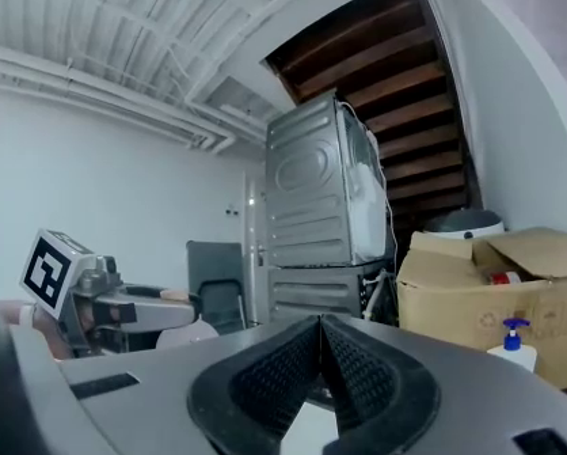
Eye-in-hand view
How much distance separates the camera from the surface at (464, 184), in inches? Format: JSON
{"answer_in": 59.0}
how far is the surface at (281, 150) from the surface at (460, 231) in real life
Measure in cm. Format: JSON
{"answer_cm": 112.5}
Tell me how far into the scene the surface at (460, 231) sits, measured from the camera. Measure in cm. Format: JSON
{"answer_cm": 89.9}
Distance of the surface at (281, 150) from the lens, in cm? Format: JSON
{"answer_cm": 106.0}
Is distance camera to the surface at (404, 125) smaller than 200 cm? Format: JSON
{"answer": true}
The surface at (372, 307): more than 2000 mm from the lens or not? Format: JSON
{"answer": false}
